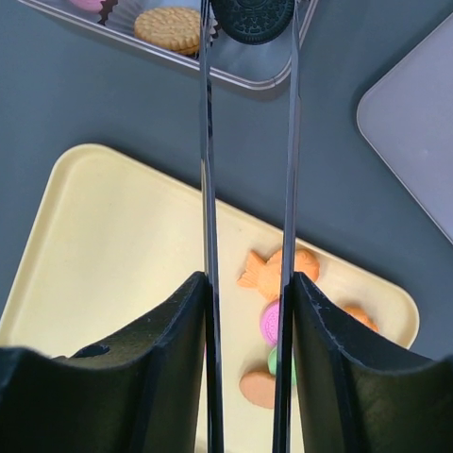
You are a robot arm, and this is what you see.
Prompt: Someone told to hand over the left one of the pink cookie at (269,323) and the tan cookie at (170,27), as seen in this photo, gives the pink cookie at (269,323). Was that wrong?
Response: yes

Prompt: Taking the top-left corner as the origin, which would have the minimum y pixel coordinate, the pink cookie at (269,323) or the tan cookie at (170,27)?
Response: the tan cookie

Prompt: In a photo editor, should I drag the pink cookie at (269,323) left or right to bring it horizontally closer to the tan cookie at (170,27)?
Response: left

